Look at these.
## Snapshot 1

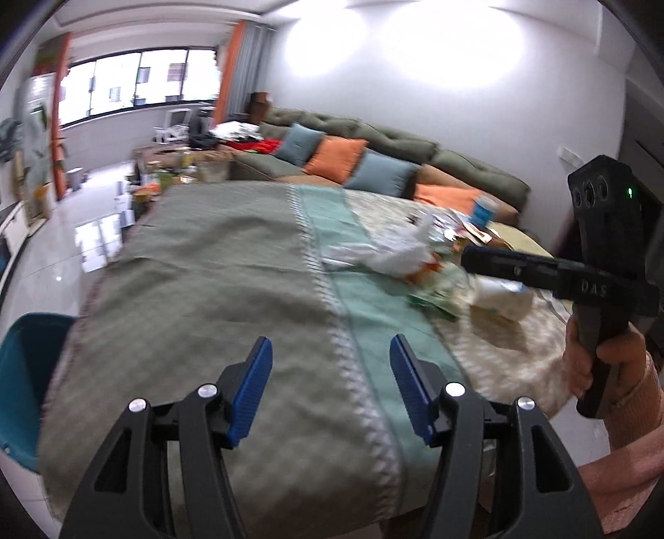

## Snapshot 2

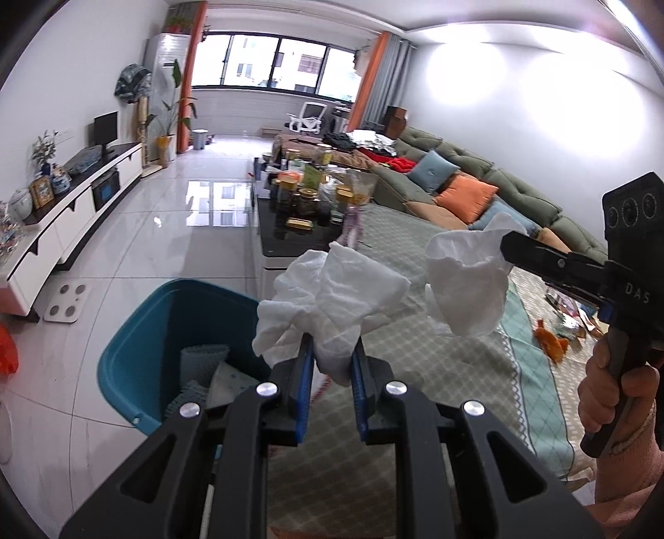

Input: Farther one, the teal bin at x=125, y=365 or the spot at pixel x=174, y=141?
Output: The spot at pixel x=174, y=141 is farther.
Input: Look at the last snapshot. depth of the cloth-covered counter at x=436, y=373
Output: Somewhere near 19.5 cm.
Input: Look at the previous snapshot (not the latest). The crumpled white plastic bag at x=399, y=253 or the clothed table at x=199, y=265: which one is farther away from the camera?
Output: The crumpled white plastic bag.
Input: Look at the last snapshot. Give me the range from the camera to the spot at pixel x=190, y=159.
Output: The depth is 248.8 cm.
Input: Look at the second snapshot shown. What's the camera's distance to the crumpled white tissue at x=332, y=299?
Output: Looks like 11.8 cm.
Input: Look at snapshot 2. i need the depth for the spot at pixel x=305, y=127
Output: I'd say 339.6 cm.
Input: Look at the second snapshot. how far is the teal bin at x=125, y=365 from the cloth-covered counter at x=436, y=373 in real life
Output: About 32.4 cm apart.
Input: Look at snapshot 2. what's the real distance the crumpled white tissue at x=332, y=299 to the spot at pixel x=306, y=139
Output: 276.5 cm
